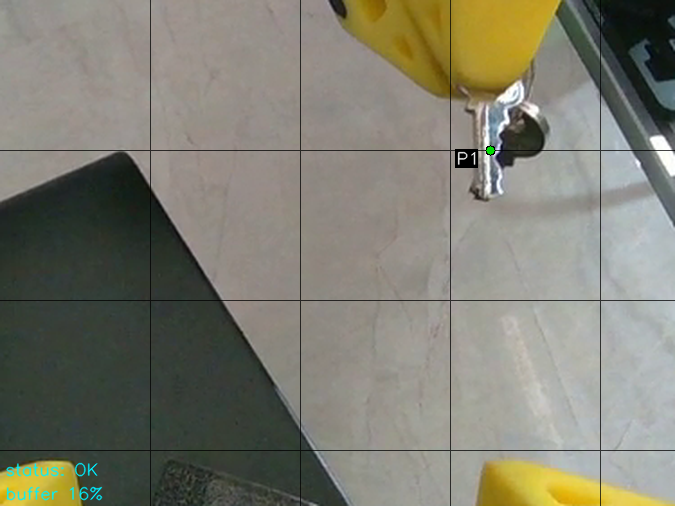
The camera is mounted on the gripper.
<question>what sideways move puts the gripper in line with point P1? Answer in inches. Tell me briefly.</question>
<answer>1.5 inches right, more or less.</answer>
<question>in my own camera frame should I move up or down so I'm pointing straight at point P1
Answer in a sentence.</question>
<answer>Head up to aim at point P1.</answer>
